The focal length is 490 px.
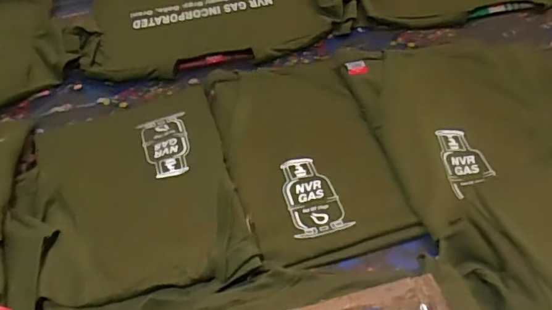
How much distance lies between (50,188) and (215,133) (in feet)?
0.753

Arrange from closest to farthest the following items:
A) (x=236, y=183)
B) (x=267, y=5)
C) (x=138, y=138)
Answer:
1. (x=236, y=183)
2. (x=138, y=138)
3. (x=267, y=5)

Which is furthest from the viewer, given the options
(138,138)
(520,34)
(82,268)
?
(520,34)

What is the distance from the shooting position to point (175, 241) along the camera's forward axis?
580 mm

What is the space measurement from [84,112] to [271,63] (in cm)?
31.6

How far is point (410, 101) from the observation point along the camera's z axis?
0.682 meters

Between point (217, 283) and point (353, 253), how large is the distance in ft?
0.525

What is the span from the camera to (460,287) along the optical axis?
1.617ft

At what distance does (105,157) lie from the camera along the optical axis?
0.684m

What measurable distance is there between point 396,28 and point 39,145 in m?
0.621

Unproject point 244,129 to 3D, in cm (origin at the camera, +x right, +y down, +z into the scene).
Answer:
(-4.4, -3.5, 69.1)

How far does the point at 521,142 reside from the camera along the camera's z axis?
641 mm

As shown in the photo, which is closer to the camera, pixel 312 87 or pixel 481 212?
pixel 481 212

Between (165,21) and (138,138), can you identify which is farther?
(165,21)

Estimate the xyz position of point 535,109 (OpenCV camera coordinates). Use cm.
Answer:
(35.7, -6.3, 67.2)

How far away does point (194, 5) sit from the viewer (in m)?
0.937

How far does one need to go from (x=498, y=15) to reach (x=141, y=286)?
762 mm

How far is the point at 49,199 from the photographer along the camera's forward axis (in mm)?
626

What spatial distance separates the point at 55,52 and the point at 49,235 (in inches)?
15.60

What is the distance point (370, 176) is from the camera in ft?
2.060

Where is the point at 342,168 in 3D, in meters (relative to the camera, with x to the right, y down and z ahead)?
(0.088, 0.018, 0.645)

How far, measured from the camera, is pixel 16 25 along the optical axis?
3.109 ft

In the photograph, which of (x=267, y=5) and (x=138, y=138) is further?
(x=267, y=5)
